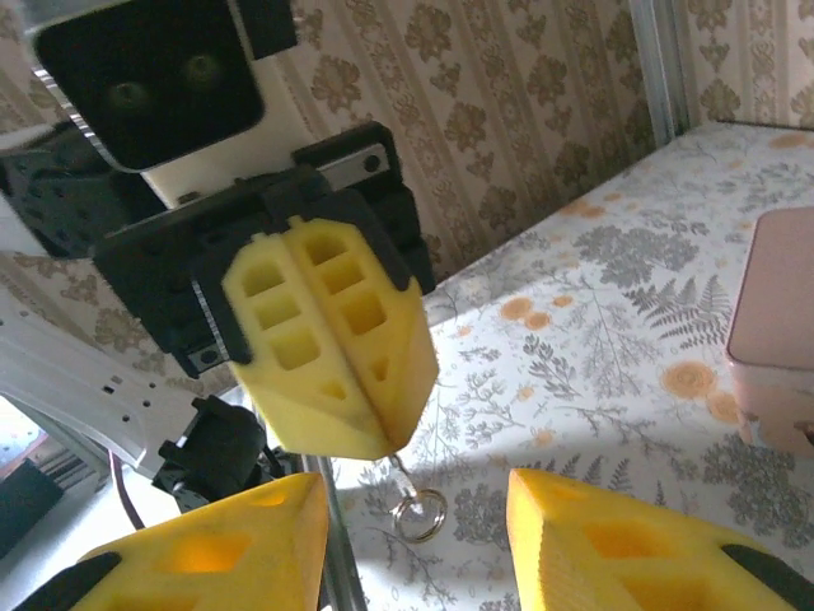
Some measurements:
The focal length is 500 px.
The axial distance from the jaws to the thin silvery key at (x=405, y=479) is 11 inches.
